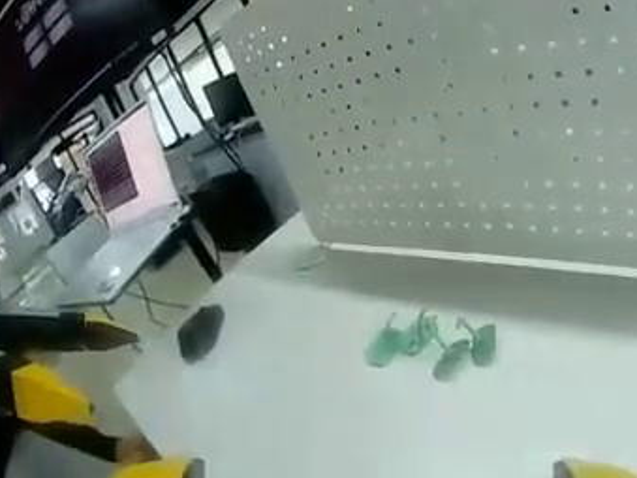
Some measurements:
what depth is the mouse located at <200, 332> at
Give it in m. 0.535
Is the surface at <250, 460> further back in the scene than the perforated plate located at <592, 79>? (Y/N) Y.
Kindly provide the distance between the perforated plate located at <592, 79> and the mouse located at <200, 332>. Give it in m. 0.545
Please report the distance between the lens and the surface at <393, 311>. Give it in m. 0.424
